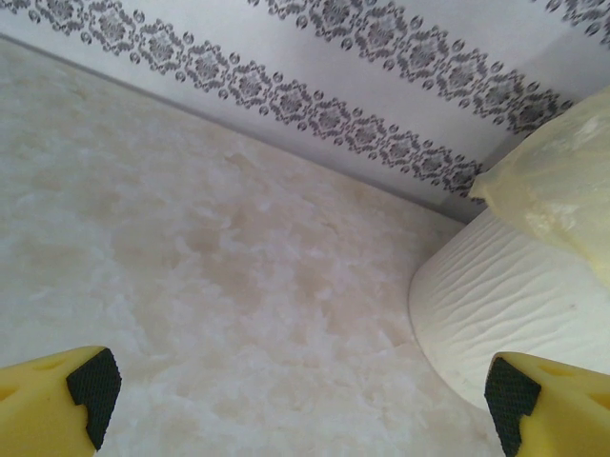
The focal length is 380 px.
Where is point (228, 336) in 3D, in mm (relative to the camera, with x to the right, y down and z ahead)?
(-71, 105, 376)

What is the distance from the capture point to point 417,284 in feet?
1.604

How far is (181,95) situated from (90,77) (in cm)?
11.7

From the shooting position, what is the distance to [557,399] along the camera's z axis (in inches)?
2.80

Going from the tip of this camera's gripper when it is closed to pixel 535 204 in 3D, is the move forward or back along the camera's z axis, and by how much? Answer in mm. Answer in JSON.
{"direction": "forward", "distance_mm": 204}

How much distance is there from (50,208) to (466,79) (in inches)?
19.84

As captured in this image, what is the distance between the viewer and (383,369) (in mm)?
426

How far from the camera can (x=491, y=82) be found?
473mm

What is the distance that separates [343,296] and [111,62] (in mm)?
431

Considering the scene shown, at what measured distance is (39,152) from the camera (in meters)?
0.403

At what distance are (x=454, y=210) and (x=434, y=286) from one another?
0.843 ft

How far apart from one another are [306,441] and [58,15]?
21.92 inches

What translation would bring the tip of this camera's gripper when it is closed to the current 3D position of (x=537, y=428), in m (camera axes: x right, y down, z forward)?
(0.049, 0.007, -0.017)

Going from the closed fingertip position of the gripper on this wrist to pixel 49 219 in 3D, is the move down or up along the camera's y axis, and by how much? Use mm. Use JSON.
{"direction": "up", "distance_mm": 46}

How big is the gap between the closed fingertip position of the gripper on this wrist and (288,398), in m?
0.301

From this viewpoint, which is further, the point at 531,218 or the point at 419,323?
the point at 419,323

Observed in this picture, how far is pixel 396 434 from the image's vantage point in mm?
389

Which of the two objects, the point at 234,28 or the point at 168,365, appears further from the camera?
the point at 234,28

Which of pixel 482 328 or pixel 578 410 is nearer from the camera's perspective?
pixel 578 410

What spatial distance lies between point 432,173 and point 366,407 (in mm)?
374

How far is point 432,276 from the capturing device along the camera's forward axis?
0.458 metres

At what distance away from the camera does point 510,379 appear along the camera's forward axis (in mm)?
85

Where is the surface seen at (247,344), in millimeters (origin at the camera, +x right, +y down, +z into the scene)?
(-52, 114, 379)

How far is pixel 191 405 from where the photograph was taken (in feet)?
1.077

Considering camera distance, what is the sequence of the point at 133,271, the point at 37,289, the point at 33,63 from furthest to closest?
the point at 33,63 > the point at 133,271 > the point at 37,289

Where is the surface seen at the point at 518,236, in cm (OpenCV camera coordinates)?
(20.1, 0.5, 33.9)

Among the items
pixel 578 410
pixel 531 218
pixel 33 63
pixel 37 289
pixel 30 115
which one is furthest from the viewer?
pixel 33 63
